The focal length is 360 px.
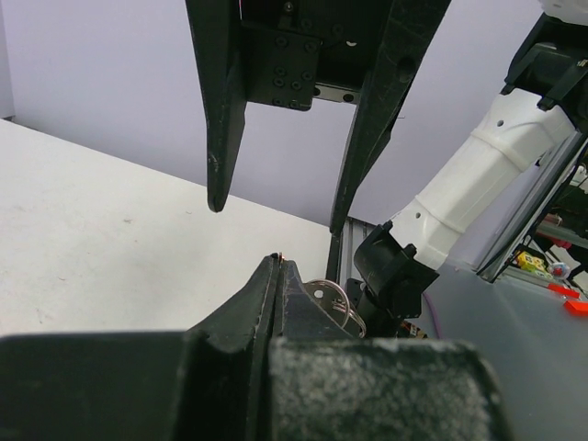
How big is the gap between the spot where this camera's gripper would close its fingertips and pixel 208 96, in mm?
82

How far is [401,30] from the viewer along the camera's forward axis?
0.14 metres

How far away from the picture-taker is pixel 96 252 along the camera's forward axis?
1.569 feet

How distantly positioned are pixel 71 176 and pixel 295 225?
39.9 centimetres

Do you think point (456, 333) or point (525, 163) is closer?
point (525, 163)

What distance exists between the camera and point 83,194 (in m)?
0.58

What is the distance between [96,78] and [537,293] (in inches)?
38.15

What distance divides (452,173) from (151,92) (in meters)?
0.57

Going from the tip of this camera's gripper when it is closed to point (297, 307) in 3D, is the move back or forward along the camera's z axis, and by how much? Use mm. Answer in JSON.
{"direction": "back", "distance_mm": 56}

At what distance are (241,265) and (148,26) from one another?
46.0cm

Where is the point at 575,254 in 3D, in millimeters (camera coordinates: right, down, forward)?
(940, 101, 1183)

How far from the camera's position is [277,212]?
27.73 inches

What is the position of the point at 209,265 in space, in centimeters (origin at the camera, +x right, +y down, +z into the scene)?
(-11.9, 5.9, 51.9)

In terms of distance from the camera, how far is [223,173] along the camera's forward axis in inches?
6.78

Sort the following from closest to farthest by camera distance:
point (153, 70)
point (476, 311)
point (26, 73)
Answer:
point (476, 311)
point (153, 70)
point (26, 73)

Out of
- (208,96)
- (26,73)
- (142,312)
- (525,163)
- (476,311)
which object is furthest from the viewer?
(26,73)

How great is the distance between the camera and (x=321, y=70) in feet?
0.63

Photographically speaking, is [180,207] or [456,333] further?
[180,207]

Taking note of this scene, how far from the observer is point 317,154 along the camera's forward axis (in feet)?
2.28

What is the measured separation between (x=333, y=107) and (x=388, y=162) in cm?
14.7

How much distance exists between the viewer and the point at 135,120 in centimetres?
72.2

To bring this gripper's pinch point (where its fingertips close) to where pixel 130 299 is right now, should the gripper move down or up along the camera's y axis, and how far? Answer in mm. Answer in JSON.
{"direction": "down", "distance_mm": 72}

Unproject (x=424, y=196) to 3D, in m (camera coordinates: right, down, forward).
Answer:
(0.148, -0.032, 0.401)

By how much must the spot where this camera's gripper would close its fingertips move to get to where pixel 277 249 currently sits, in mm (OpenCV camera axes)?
(-20, 24, 450)

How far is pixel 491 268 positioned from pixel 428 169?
233 millimetres

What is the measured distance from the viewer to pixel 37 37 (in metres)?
0.68
